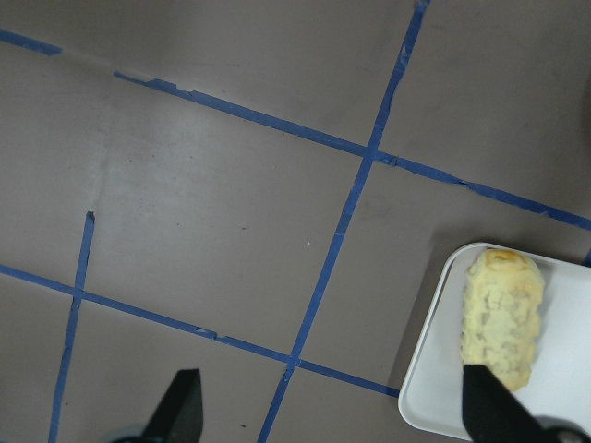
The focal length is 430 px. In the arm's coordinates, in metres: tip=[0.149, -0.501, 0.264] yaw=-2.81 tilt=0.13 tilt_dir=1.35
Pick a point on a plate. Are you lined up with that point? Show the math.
Plate: at (557, 392)
Where the gripper would land: (328, 220)
Gap right in the image ~ 0.243 m
Gap up in the image ~ -0.194 m
Image right, in the arm's axes = (cos(yaw), sin(yaw)) = (cos(-2.81), sin(-2.81)) = (-0.946, -0.326)
Image up, in the arm's axes = (-sin(yaw), cos(yaw)) = (0.326, -0.946)
Move = gap right * image right + gap up * image up = 0.243 * (-0.946, -0.326) + (-0.194) * (0.326, -0.946) = (-0.293, 0.104) m
Goal = tip + move = (0.149, -0.501) + (-0.293, 0.104) = (-0.144, -0.397) m
Length of the move = sqrt((-0.293)**2 + 0.104**2) = 0.311 m
Lined up (within 0.02 m)? 0.311 >= 0.02, so no
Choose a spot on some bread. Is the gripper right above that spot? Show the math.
Bread: at (503, 291)
Where the gripper would land: (328, 220)
Gap right in the image ~ 0.156 m
Gap up in the image ~ -0.057 m
Image right, in the arm's axes = (cos(yaw), sin(yaw)) = (cos(-2.81), sin(-2.81)) = (-0.946, -0.326)
Image up, in the arm's axes = (-sin(yaw), cos(yaw)) = (0.326, -0.946)
Move = gap right * image right + gap up * image up = 0.156 * (-0.946, -0.326) + (-0.057) * (0.326, -0.946) = (-0.166, 0.003) m
Goal = tip + move = (0.149, -0.501) + (-0.166, 0.003) = (-0.017, -0.498) m
Length of the move = sqrt((-0.166)**2 + 0.003**2) = 0.166 m
Lined up (within 0.02 m)? 0.166 >= 0.02, so no
